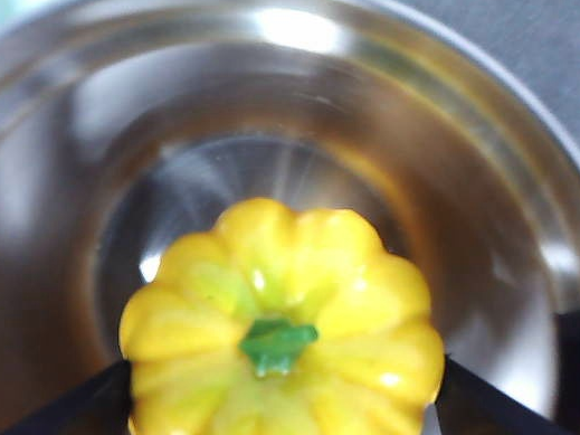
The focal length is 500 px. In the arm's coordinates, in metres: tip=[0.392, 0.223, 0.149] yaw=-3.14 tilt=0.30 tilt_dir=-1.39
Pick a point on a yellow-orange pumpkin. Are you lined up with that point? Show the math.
Yellow-orange pumpkin: pixel (278, 357)
Going straight down, the gripper lands at: (285, 375)
Error right in the image ~ -0.001 m
Error up in the image ~ 0.012 m
Image right, in the arm's axes = (cos(yaw), sin(yaw)) = (cos(-3.14), sin(-3.14)) = (-1.000, -0.002)
Image up, in the arm's axes = (-sin(yaw), cos(yaw)) = (0.002, -1.000)
Move = error right * image right + error up * image up = -0.001 * (-1.000, -0.002) + 0.012 * (0.002, -1.000) = (0.001, -0.012) m
Goal = tip + move = (0.392, 0.223) + (0.001, -0.012) = (0.393, 0.211) m
Length of the move = sqrt(0.001**2 + (-0.012)**2) = 0.012 m
Lined up (within 0.02 m)? 0.012 < 0.02, so yes
